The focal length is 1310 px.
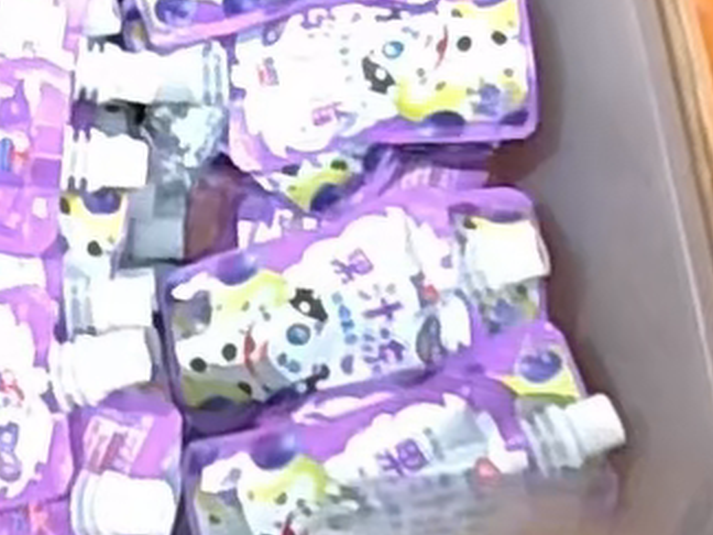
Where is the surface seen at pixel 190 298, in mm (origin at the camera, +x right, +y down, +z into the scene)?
(-56, 11, 443)

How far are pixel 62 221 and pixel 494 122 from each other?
0.15 metres

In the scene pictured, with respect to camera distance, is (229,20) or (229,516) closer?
(229,516)

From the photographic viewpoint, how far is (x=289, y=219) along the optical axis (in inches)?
18.36

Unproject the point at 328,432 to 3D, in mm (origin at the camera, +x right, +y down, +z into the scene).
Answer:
(-9, 50, 409)

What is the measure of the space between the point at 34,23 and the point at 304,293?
12.7 cm

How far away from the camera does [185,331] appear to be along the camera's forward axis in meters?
0.44

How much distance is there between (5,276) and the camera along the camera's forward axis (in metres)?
0.41

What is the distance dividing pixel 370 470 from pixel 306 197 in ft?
0.35

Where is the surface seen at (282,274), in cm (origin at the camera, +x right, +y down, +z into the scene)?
(-2.5, 0.2, 43.9)

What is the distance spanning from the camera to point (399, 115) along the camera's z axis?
44.5 centimetres

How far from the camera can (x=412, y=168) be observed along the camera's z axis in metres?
0.48

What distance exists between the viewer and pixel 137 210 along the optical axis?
0.46 m

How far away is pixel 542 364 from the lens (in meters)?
0.43

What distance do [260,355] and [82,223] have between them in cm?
7.3

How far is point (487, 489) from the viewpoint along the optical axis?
40.6 centimetres

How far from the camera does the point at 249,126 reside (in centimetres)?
45.3

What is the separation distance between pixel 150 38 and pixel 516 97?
12.5 cm

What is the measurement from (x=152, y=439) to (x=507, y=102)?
0.526ft
